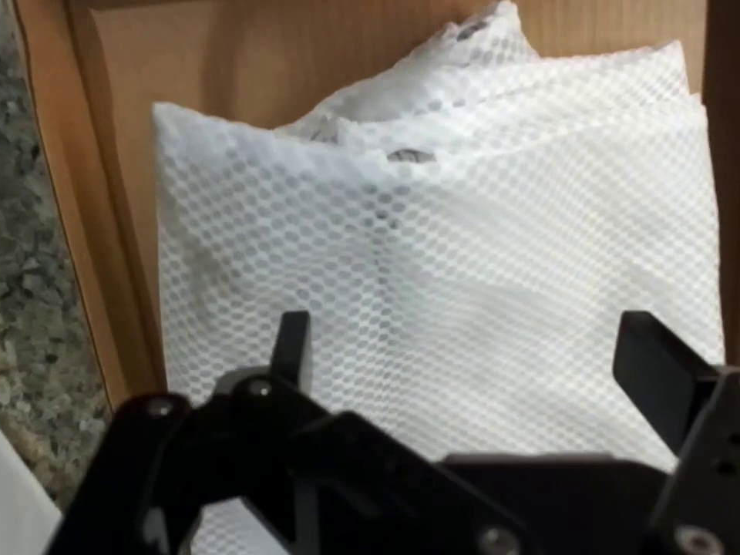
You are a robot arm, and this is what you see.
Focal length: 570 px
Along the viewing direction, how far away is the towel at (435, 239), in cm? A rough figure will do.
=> The camera is 20 cm from the towel at (435, 239).
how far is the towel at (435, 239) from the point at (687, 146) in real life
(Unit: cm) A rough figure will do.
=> About 13 cm, straight-line.
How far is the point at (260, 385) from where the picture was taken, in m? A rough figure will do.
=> It's roughly 0.12 m from the lens.
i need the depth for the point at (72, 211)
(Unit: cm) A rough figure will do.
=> Approximately 23 cm.
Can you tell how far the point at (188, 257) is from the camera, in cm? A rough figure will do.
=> Its depth is about 21 cm.
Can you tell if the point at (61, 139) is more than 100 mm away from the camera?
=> yes
